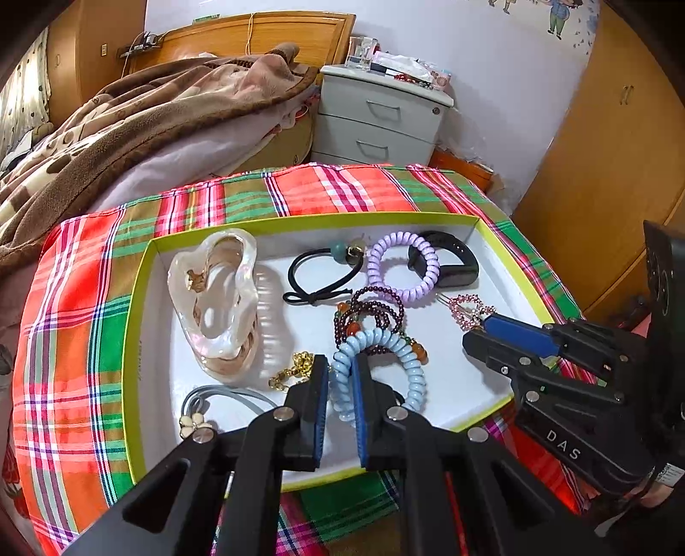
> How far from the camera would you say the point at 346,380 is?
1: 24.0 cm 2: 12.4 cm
2
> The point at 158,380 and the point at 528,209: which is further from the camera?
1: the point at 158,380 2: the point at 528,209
2
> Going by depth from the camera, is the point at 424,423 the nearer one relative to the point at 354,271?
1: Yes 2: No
1
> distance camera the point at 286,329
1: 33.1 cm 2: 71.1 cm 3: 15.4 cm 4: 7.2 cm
3
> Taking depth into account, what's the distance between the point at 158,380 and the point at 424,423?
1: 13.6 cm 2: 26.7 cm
1
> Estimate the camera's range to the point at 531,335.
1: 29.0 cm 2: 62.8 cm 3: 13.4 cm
3
